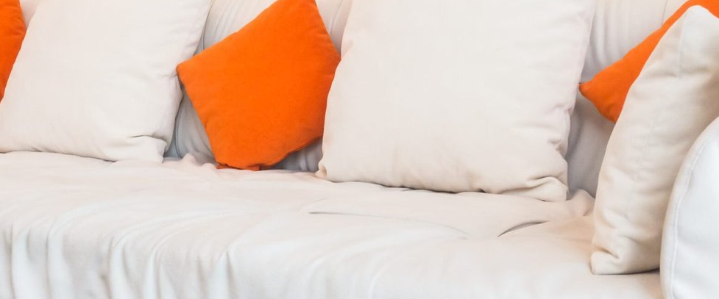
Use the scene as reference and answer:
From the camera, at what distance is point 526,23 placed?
1.72m

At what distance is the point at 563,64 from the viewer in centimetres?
172

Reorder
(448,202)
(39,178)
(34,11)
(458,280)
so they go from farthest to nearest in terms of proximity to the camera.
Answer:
1. (34,11)
2. (39,178)
3. (448,202)
4. (458,280)

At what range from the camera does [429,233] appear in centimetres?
132

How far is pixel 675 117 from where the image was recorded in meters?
1.05

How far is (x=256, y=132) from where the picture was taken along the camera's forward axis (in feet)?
6.75

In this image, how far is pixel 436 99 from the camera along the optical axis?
172 cm

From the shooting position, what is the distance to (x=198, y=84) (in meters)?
2.17

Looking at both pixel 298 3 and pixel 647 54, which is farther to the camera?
pixel 298 3

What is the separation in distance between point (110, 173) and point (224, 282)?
82 centimetres

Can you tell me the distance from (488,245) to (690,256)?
1.05 ft

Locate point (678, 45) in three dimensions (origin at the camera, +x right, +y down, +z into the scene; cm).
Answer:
(33, -11, 105)

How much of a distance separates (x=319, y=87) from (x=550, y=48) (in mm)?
530

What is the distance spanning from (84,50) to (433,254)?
133cm

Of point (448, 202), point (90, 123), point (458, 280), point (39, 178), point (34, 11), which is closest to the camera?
point (458, 280)

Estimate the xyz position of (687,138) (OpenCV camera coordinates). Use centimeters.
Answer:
(34, -1, 105)

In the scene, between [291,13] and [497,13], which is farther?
[291,13]

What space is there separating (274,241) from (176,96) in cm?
111

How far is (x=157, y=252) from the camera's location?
1.31m

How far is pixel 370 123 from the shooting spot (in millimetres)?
1794

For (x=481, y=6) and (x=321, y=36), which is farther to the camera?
(x=321, y=36)

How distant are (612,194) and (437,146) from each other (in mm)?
652

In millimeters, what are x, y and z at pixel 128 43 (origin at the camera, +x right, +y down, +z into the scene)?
(-516, -237, 2236)
